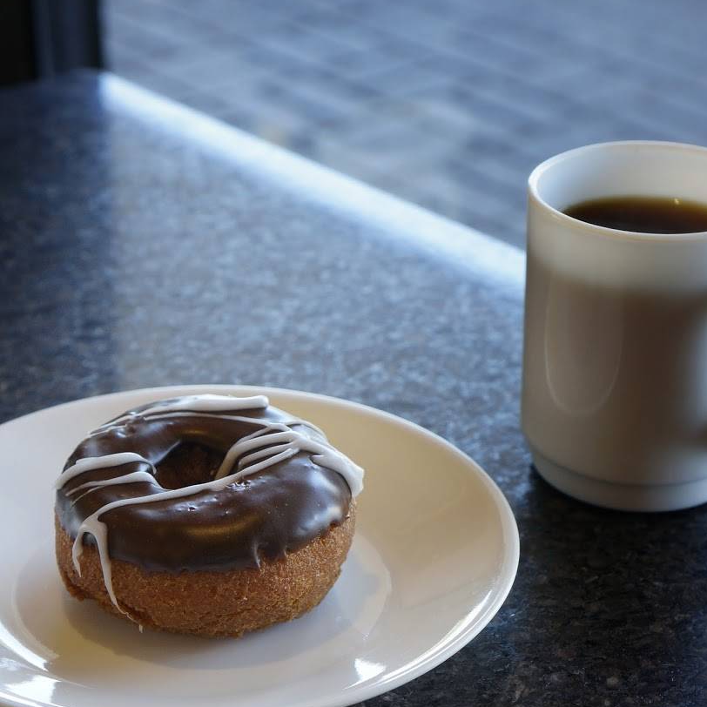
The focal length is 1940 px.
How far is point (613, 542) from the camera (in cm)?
62.4
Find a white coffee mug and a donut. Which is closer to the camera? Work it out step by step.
White coffee mug: pixel (660, 328), depth ≈ 59.9 cm
Donut: pixel (205, 515), depth ≈ 53.6 cm
Comparison: 53.6 < 59.9
Closer: donut
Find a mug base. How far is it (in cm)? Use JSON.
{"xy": [636, 491], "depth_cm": 62.9}
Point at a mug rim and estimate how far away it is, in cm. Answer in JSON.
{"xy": [657, 237], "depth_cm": 58.4}
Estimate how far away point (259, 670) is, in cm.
54.4
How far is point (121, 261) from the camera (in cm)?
79.4
